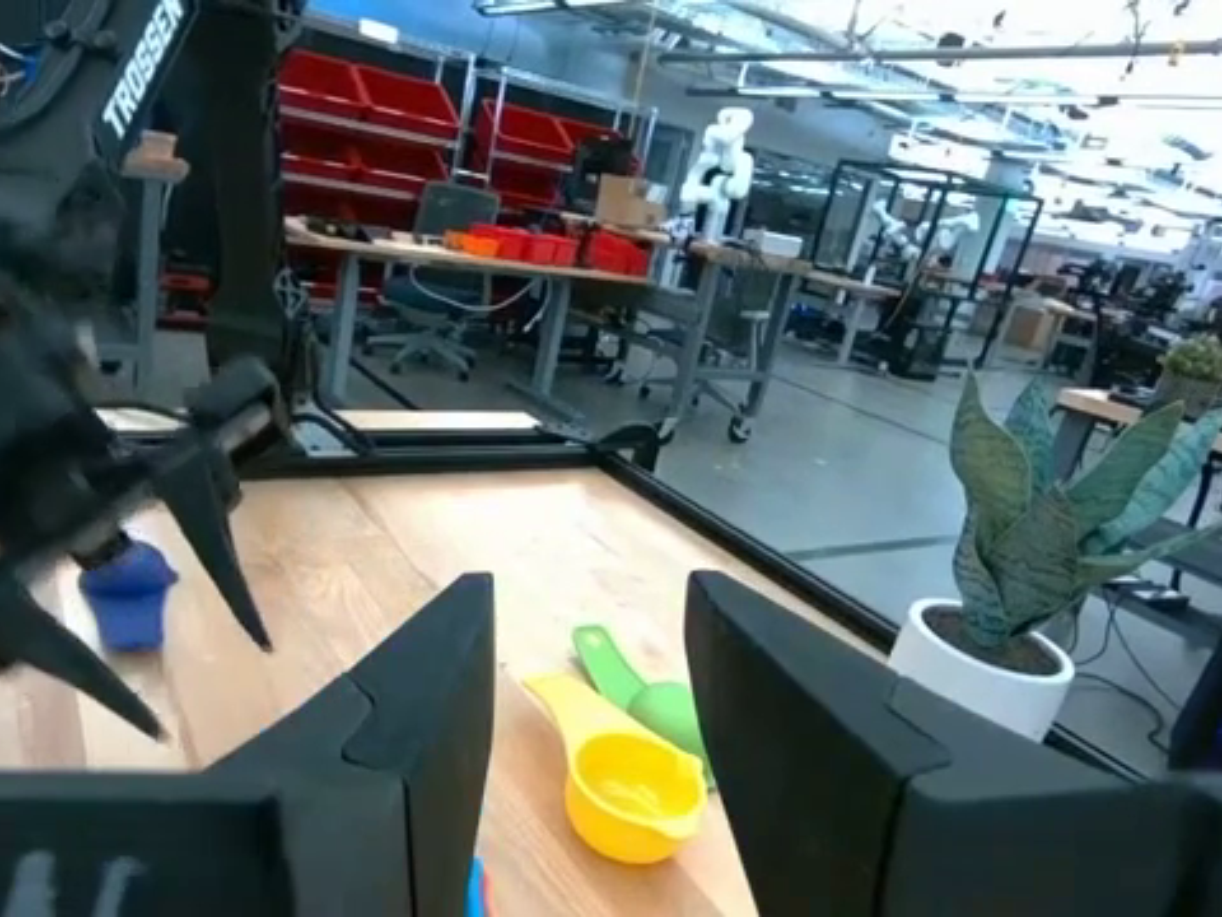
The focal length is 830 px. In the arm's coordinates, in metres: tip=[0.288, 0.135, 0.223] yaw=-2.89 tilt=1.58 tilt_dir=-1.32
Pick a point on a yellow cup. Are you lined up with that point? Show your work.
Yellow cup: at (637, 790)
Where the gripper would land if lowered vertically: below the image
Offset right in the image ≈ 0.083 m
Offset up in the image ≈ 0.231 m
Image right, in the arm's axes = (cos(yaw), sin(yaw)) = (cos(-2.89), sin(-2.89)) = (-0.969, -0.249)
Image up, in the arm's axes = (-sin(yaw), cos(yaw)) = (0.249, -0.969)
Move = offset right × image right + offset up × image up = 0.083 × (-0.969, -0.249) + 0.231 × (0.249, -0.969) = (-0.023, -0.245) m
New position = tip + move = (0.288, 0.135) + (-0.023, -0.245) = (0.265, -0.110) m
Length of the move = √((-0.023)² + (-0.245)²) = 0.246 m
Lined up (within 0.02 m)? 0.246 ≥ 0.02, so no
